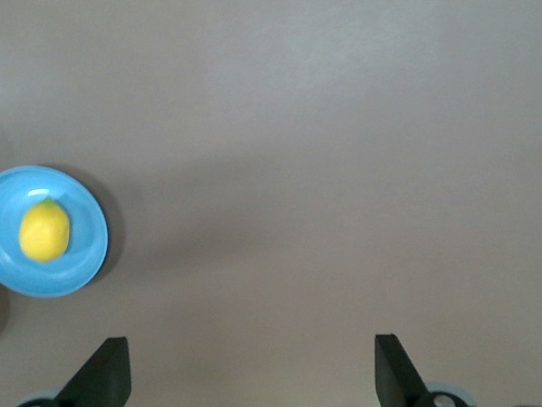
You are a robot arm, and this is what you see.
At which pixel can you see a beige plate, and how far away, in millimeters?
This photo doesn't show any beige plate.

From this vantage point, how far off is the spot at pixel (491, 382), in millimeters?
From the lens, the spot at pixel (491, 382) is about 700 mm away.

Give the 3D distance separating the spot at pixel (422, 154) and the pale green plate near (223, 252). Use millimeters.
This image doesn't seem to have a pale green plate in it.

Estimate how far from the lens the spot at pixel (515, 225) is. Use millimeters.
In this image, the depth of the spot at pixel (515, 225) is roughly 629 mm.

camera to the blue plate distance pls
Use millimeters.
The blue plate sits 643 mm from the camera.

